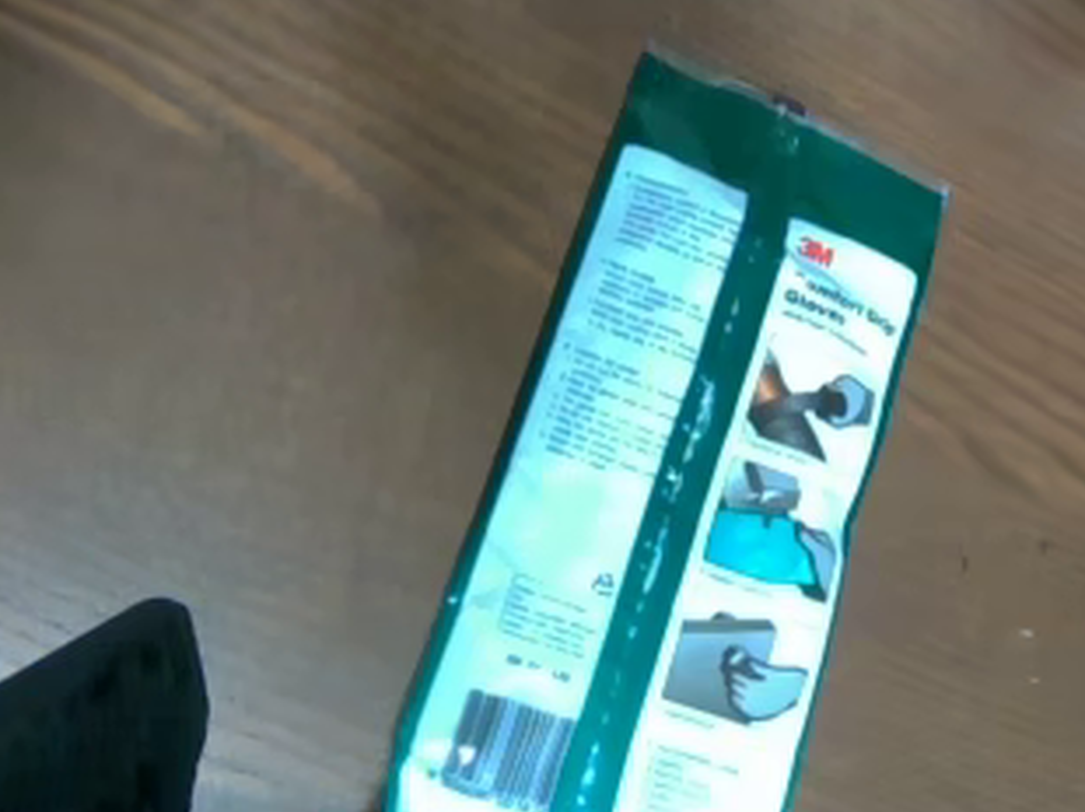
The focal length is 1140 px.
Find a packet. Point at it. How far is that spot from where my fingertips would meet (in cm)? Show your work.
Where the fingertips would meet: at (650, 666), depth ~ 9.5 cm
Packet: at (603, 729), depth ~ 37.1 cm
Forward = object depth - fingertip depth = 37.1 - 9.5 = 27.6 cm
Right of the fingertips ~ -1.8 cm
Down from the fingertips ~ 11.8 cm
Straight-line distance = sqrt(forward**2 + right**2 + down**2) = sqrt(27.6**2 + (-1.8)**2 + 11.8**2) = 30.1 cm
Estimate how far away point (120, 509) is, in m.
0.35
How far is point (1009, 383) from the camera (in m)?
0.46
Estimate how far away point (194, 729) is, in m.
0.10
